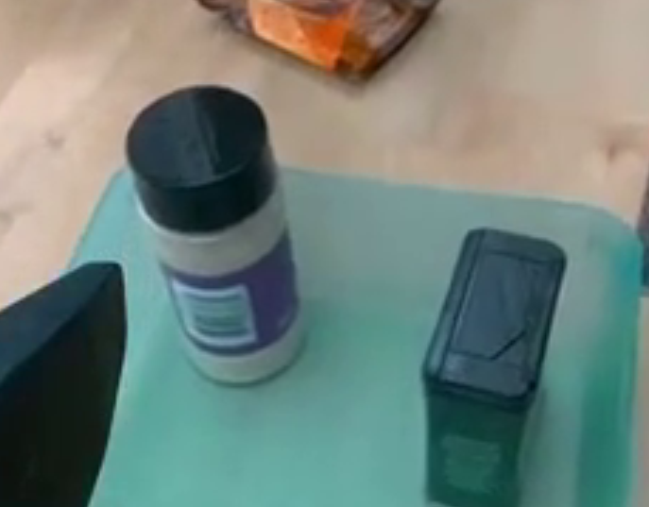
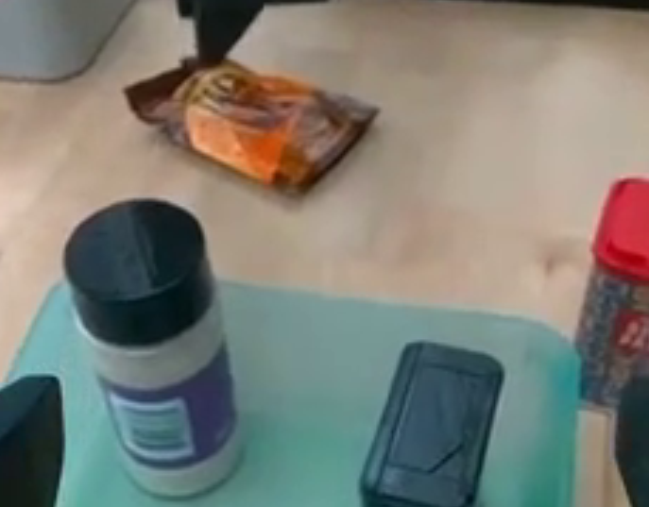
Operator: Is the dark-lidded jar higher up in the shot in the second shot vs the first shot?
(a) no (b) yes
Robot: (a) no
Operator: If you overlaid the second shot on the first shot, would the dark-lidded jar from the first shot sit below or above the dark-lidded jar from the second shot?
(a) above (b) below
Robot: (a) above
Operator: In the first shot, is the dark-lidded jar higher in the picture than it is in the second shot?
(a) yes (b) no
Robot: (a) yes
